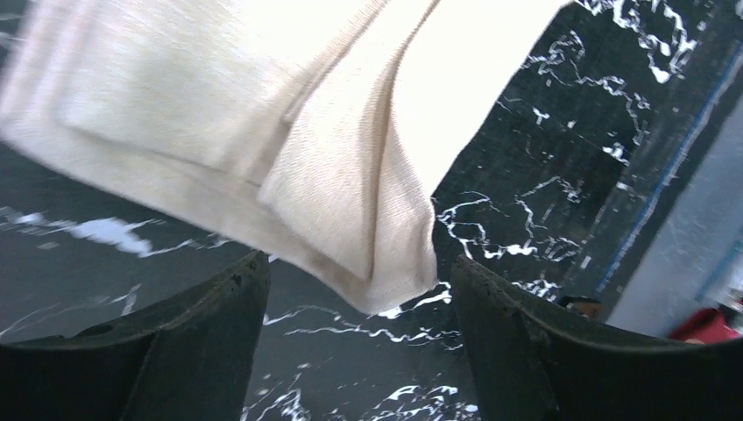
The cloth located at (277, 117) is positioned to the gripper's left.
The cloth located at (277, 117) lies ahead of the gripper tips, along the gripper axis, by five centimetres.
